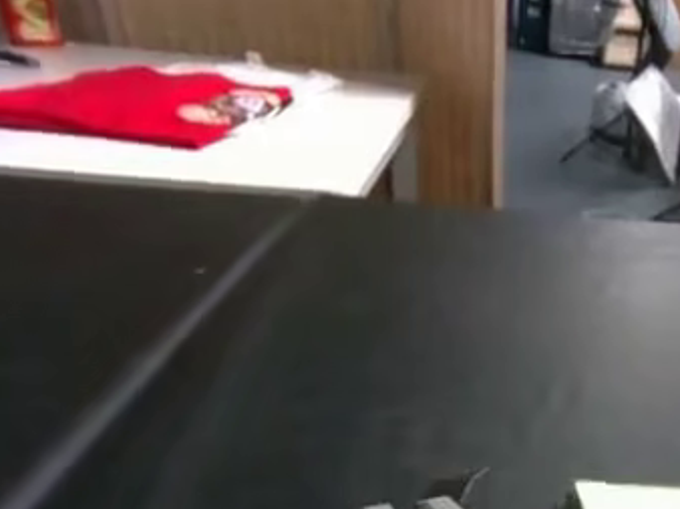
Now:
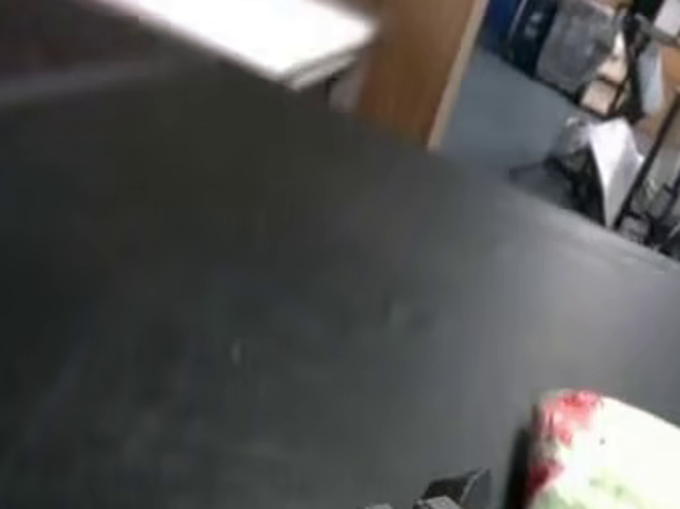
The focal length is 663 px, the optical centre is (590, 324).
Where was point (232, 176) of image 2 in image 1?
[375, 312]
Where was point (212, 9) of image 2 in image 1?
[285, 150]
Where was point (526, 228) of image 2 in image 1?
[619, 255]
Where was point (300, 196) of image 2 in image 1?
[431, 307]
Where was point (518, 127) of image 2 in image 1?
[554, 112]
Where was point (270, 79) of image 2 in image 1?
[360, 201]
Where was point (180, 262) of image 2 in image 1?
[375, 410]
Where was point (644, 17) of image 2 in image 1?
out of view
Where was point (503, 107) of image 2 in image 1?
[534, 97]
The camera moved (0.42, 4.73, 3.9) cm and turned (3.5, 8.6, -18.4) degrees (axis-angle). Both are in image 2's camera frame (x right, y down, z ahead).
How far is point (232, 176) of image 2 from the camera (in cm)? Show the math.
In image 1: (375, 312)
Lens distortion: small
With the camera's turn undone = (375, 312) rotated by (-3.5, -8.6, 18.4) degrees = (270, 265)
Shift in y = 265 - 176 = 89 px
Pixels from centre = 265 - 324 = -59 px
Depth = (focal length * move down - pixels from centre * move ahead) / shift = (663 * 4.73 - (-59) * 3.9) / 89 = (3135.99 - (-230.1)) / 89 = 3366.09 / 89 = 37.8 cm
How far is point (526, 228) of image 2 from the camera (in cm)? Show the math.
In image 1: (619, 255)
Lens distortion: small
With the camera's turn undone = (619, 255) rotated by (-3.5, -8.6, 18.4) degrees = (535, 292)
Shift in y = 292 - 228 = 64 px
Pixels from centre = 292 - 324 = -32 px
Depth = (focal length * move down - pixels from centre * move ahead) / shift = (663 * 4.73 - (-32) * 3.9) / 64 = (3135.99 - (-124.8)) / 64 = 3260.79 / 64 = 50.9 cm
